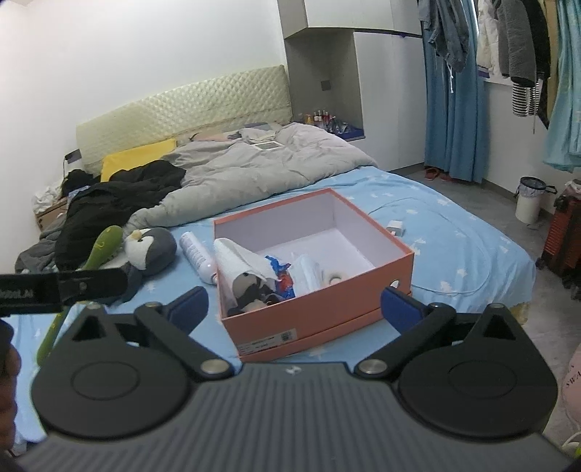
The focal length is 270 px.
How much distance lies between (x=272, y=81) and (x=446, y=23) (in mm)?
1414

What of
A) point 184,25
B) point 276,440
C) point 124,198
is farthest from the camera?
point 184,25

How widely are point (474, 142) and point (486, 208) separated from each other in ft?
1.83

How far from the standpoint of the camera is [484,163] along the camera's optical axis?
181.9 centimetres

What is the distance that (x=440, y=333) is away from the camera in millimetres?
70

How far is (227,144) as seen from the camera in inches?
52.27

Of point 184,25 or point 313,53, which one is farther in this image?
point 313,53

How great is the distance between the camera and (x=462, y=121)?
1.76 meters

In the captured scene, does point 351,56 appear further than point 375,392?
Yes

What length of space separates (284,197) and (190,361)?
2.823 feet

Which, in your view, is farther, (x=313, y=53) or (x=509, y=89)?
(x=313, y=53)

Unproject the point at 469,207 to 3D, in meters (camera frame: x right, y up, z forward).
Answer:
(1.308, 0.129, 1.722)

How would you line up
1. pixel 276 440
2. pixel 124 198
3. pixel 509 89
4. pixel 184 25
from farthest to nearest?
pixel 184 25 → pixel 509 89 → pixel 124 198 → pixel 276 440

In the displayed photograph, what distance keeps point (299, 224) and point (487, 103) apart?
80.24 inches

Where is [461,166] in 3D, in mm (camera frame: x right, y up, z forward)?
(1410, 489, 1949)

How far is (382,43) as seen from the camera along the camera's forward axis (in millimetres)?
1660

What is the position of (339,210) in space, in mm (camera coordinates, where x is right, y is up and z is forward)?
(108, 33, 657)

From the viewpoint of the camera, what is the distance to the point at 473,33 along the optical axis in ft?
3.75

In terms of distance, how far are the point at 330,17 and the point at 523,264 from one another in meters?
1.82

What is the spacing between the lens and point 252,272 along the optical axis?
1.345 ft

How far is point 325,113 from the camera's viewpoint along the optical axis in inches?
83.35

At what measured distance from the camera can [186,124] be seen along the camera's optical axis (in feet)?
6.13

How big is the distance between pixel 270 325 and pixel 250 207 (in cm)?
58.1
